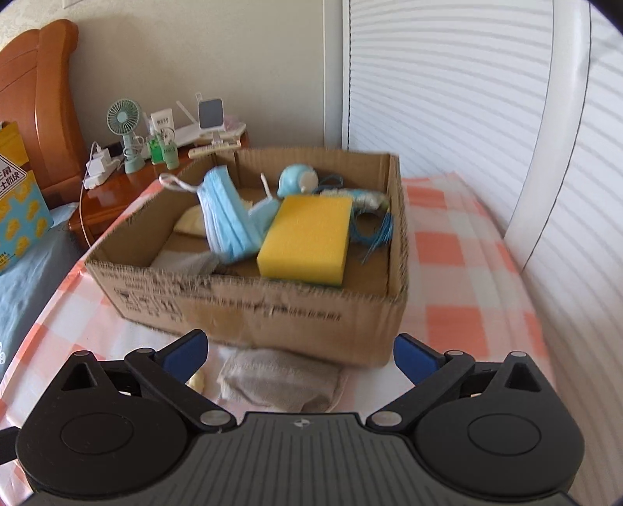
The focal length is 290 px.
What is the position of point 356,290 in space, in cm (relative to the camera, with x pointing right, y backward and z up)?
(4.4, -23.6, -2.0)

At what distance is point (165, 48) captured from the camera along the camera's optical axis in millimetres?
615

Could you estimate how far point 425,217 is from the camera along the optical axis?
0.337 meters

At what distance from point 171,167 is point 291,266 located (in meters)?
0.568

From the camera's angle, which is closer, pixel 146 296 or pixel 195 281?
pixel 195 281

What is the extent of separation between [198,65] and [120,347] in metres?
0.843

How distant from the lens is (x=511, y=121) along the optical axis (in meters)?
0.282

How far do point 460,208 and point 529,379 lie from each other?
1.096 feet

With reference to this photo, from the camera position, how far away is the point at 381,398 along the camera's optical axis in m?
0.183

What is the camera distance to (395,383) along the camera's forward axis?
0.626ft

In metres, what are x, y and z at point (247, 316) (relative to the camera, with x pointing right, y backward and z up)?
(-0.035, -0.179, -0.032)

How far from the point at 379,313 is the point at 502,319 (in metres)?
0.159

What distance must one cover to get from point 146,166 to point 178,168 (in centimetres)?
13.1

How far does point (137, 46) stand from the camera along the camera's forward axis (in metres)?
0.576

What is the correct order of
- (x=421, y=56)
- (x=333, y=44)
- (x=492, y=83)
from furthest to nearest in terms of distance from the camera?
(x=333, y=44), (x=421, y=56), (x=492, y=83)

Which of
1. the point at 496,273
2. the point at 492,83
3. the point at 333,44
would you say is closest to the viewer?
the point at 496,273

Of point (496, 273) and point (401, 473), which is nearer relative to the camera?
point (401, 473)

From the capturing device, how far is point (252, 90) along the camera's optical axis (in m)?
0.788

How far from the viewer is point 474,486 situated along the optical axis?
0.115ft

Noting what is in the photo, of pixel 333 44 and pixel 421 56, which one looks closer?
pixel 421 56

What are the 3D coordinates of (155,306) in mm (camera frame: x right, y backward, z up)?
(-113, -202, -31)

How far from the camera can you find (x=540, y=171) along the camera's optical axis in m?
0.231

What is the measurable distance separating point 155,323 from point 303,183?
216mm
